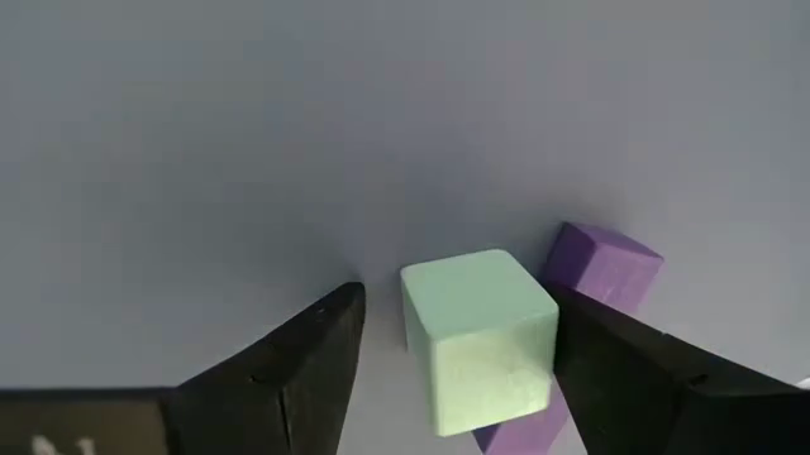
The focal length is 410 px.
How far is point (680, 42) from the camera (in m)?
0.099
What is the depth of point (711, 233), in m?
0.133
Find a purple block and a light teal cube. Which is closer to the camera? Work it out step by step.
Purple block: at (603, 264), depth ≈ 10.9 cm
Light teal cube: at (481, 335), depth ≈ 8.5 cm
Comparison: 8.5 < 10.9
Closer: light teal cube
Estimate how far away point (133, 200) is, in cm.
8.5
